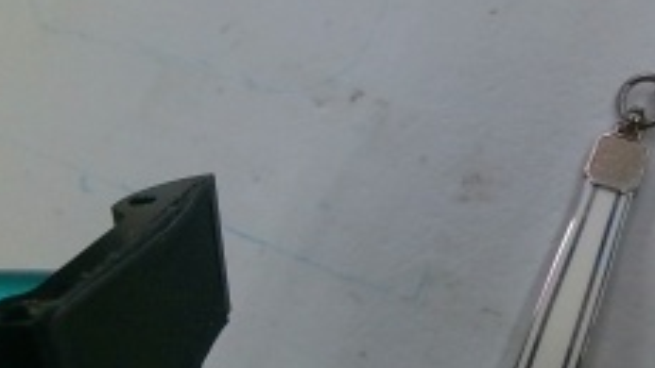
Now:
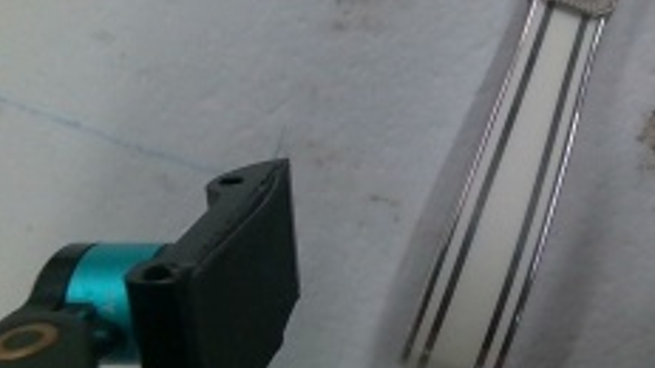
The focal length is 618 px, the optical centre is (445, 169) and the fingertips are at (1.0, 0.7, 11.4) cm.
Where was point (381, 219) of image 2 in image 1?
[489, 324]
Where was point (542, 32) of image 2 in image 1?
[590, 203]
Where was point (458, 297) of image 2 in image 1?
out of view
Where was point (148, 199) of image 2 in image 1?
[345, 307]
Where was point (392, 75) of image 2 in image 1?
[498, 229]
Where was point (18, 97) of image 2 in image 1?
[274, 243]
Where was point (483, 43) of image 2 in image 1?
[556, 208]
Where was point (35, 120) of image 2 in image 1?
[282, 257]
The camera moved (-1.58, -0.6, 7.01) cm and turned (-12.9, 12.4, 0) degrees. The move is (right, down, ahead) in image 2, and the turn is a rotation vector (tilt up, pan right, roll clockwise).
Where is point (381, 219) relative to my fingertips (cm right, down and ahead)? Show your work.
Match in image 1: (489, 324)
Lens distortion: small
Without the rotation = (489, 324) rotated by (12.9, -12.4, 0) degrees = (355, 182)
Parallax in y = 182 - 219 = -37 px
Pixels from centre = 182 - 169 = 13 px
Depth = (focal length * move down - pixels from centre * move ahead) / parallax = (618 * (-0.6) - 13 * 7.01) / (-37) = (-370.8 - 91.13) / (-37) = -461.93 / (-37) = 12.5 cm
Right of the camera = (x - centre x) * depth / focal length = (381 - 445) * 12.5 / 618 = -1.3 cm
Down from the camera = (y - centre y) * depth / focal length = (219 - 169) * 12.5 / 618 = 1.0 cm
Offset = (right, down, depth) - fingertips = (-1.3, 1.0, 12.5) - (1.0, 0.7, 11.4) = (-2.3, 0.3, 1.1) cm
Between the fingers? maybe
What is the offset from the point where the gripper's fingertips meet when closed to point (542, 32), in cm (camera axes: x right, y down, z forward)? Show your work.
Match in image 1: (590, 203)
Lens distortion: small
Without the rotation = (590, 203) rotated by (12.9, -12.4, 0) degrees = (454, 63)
Parallax in x = 454 - 542 = -88 px
Pixels from centre = 454 - 445 = 9 px
Depth = (focal length * move right - pixels from centre * move ahead) / parallax = (618 * (-1.58) - 9 * 7.01) / (-88) = (-976.44 - 63.09) / (-88) = -1039.53 / (-88) = 11.8 cm
Right of the camera = (x - centre x) * depth / focal length = (542 - 445) * 11.8 / 618 = 1.9 cm
Down from the camera = (y - centre y) * depth / focal length = (32 - 169) * 11.8 / 618 = -2.6 cm
Offset = (right, down, depth) - fingertips = (1.9, -2.6, 11.8) - (1.0, 0.7, 11.4) = (0.9, -3.3, 0.4) cm
Between the fingers? no
